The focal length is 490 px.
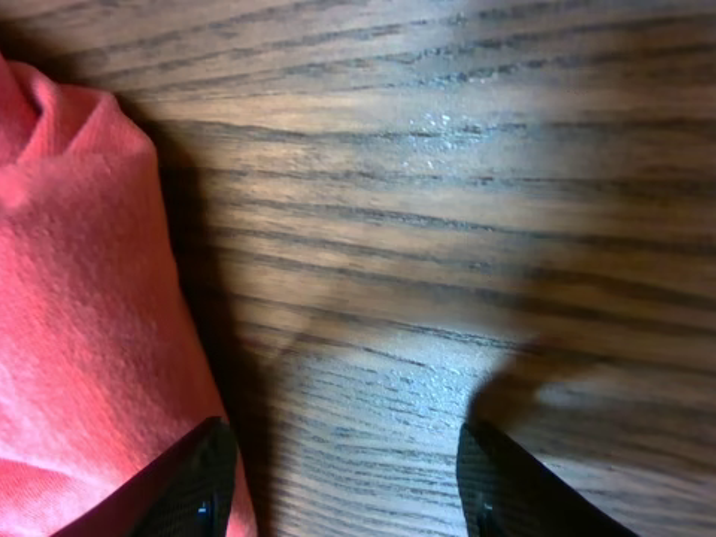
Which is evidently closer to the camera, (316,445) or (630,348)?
(630,348)

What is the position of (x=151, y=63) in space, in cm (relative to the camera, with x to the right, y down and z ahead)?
(-4.1, -4.1, 9.4)

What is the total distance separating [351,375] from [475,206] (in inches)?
1.80

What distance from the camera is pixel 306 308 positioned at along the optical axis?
0.102 m

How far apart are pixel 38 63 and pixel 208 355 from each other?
0.076 m

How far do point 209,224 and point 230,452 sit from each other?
4.7cm

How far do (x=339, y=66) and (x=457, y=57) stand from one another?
0.020 metres

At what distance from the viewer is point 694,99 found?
67 mm

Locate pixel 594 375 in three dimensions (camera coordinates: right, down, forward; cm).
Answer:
(4.2, 1.9, 8.6)

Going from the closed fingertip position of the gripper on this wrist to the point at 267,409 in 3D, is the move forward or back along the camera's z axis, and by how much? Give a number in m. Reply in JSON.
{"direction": "forward", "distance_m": 0.023}

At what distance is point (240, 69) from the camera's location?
88 mm

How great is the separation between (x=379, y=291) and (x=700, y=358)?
2.15 inches

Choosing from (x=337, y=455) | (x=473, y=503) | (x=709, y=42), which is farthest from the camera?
(x=337, y=455)

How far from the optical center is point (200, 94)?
0.304 ft

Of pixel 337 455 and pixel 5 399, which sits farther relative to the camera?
pixel 337 455

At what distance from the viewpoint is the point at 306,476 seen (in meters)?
0.122

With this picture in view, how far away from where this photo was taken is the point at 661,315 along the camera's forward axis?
7.9cm

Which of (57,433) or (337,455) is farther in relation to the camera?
(337,455)

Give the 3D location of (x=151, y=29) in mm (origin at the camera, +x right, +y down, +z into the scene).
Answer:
(-40, -46, 91)

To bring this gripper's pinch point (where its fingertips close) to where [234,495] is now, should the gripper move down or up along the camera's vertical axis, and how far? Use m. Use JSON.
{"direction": "down", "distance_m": 0.020}

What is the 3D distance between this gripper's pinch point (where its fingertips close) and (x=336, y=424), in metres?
0.017

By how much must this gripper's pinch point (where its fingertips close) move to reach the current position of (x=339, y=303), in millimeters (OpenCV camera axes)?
(-1, -27, 5)

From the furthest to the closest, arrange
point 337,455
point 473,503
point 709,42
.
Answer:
point 337,455 → point 473,503 → point 709,42

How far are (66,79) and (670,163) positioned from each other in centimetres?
11.6

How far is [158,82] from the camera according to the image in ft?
0.311

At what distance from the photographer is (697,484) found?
87 millimetres

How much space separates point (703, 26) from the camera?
6.4cm
